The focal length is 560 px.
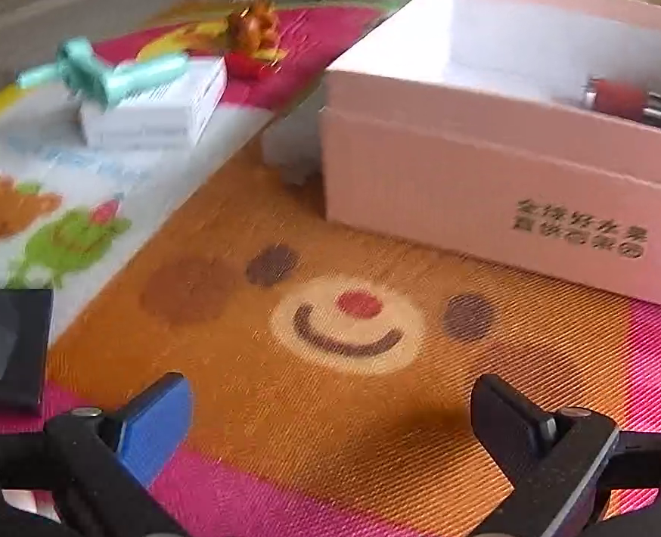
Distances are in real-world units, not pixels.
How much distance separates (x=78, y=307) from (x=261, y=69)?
8.37 inches

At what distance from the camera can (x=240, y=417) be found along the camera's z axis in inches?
6.61

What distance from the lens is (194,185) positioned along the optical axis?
26.3 cm

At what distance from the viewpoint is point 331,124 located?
0.20 metres

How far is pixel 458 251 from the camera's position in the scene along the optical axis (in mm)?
217

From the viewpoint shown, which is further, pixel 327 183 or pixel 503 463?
pixel 327 183

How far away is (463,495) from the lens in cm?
14.5

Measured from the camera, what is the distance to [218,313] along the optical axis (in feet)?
0.66

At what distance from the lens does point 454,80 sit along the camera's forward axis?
0.34m

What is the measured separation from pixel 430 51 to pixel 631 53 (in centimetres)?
13.1

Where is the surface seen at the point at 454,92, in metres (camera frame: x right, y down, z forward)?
(0.041, -0.058, 0.177)

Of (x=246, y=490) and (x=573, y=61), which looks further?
(x=573, y=61)

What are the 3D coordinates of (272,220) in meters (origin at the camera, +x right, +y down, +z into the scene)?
(-0.025, -0.020, 0.240)

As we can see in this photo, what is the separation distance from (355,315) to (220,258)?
0.204 feet

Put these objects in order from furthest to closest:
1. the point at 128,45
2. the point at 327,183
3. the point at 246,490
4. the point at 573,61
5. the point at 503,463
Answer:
1. the point at 128,45
2. the point at 573,61
3. the point at 327,183
4. the point at 246,490
5. the point at 503,463

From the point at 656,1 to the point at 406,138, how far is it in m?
0.35

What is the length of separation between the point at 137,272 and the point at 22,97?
0.23 metres

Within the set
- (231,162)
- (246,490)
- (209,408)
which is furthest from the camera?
(231,162)

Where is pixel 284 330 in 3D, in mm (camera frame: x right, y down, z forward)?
(-16, 21, 194)

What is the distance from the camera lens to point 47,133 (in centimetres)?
30.9

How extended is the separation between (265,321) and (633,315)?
0.14m

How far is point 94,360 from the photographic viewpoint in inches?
7.27
